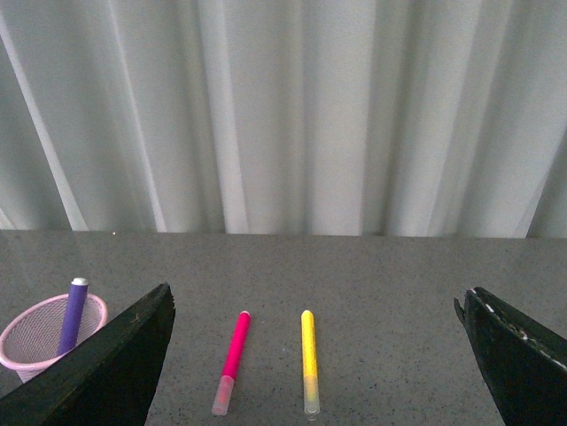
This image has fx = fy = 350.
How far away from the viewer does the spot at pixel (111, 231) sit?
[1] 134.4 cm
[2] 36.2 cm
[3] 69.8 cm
[3]

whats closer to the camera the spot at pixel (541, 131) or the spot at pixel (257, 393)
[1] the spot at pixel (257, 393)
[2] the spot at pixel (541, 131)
[1]

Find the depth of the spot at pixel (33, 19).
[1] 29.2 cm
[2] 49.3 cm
[2]

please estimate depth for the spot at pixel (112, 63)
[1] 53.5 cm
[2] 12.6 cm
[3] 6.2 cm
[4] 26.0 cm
[1]

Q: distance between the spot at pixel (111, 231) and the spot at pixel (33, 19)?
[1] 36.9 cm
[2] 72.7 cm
[1]

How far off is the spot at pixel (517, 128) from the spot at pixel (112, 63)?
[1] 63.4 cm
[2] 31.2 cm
[1]

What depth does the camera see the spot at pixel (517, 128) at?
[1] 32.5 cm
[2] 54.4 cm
[2]

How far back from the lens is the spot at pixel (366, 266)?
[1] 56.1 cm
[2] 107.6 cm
[1]

